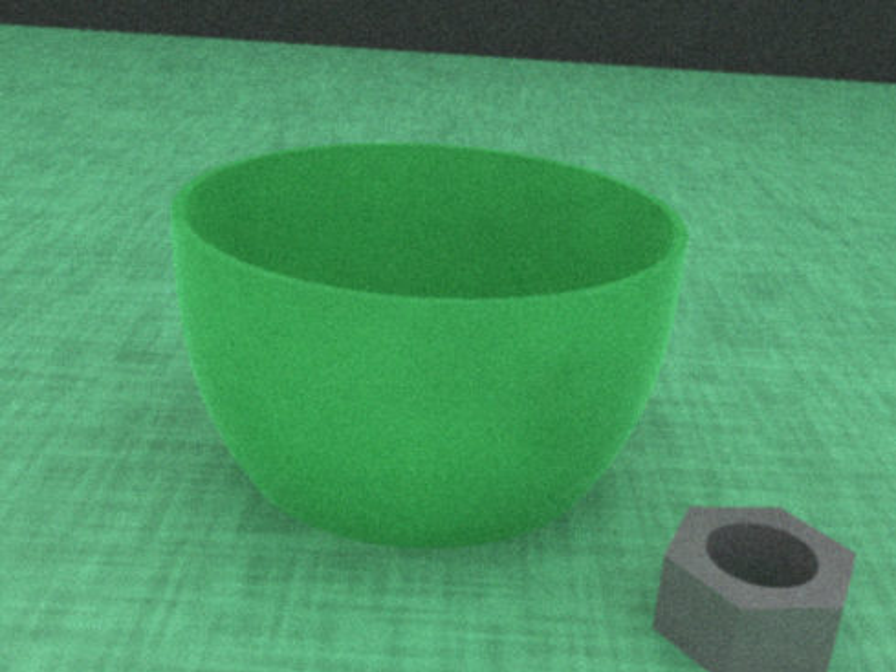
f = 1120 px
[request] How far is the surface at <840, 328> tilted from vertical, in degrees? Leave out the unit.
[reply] 90
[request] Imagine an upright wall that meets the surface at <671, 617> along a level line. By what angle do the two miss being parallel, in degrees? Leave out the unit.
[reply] 0
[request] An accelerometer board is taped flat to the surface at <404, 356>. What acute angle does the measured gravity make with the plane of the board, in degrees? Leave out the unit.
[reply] 2
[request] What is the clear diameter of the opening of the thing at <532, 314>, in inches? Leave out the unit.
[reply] 5.0
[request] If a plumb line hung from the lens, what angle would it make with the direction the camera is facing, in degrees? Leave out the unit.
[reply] 66
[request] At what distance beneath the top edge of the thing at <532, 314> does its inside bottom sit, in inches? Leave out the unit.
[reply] 2.7
